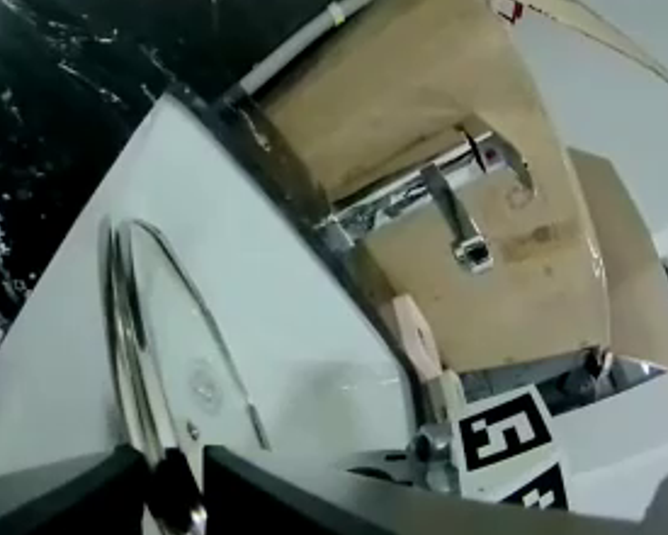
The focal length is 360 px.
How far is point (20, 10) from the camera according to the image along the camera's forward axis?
0.10 m

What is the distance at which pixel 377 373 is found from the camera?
477 mm

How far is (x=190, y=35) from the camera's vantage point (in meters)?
0.28

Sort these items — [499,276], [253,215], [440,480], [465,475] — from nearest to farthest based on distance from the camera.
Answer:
[465,475]
[440,480]
[253,215]
[499,276]

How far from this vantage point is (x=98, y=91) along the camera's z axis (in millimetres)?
132

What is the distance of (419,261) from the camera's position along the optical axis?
50.2 centimetres

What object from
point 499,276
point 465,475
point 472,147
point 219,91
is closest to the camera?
point 465,475

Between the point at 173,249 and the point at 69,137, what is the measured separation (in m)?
0.21

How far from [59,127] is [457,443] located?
10.80 inches

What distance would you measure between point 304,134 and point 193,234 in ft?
0.64

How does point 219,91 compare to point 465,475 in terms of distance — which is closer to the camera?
point 465,475

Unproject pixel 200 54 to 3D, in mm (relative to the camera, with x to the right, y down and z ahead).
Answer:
(-99, -185, 277)

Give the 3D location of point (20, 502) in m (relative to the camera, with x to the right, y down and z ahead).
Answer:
(-0.056, 0.049, 0.046)

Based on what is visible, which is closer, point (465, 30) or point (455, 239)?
point (455, 239)

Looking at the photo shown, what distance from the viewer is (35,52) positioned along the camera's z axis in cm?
10.3

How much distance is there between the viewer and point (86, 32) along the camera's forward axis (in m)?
0.14

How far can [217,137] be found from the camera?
0.26m

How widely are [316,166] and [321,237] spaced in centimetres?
11.5

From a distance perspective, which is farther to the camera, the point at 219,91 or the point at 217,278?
the point at 217,278

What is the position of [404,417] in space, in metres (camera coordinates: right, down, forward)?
(0.095, 0.182, 0.471)

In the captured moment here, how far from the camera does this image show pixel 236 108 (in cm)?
29.1

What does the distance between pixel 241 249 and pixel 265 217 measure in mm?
38

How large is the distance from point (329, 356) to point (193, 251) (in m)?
0.21
